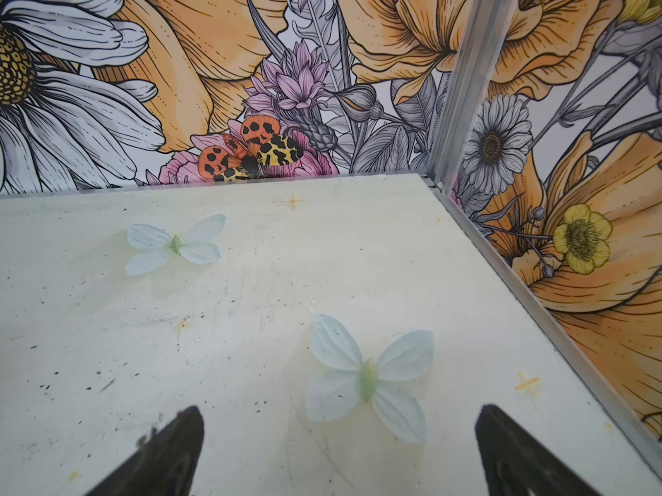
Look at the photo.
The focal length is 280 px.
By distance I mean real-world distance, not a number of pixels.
Query: The spot at (197,27) from the spot at (116,459), distance?
Result: About 38.4 centimeters.
Query: If you measured straight from the spot at (291,315) to the spot at (484,411) with a ruler, what would you get?
Result: About 18.1 centimeters.
Query: Guess how far the spot at (197,27) is from the lens.
Result: About 32.5 centimeters.
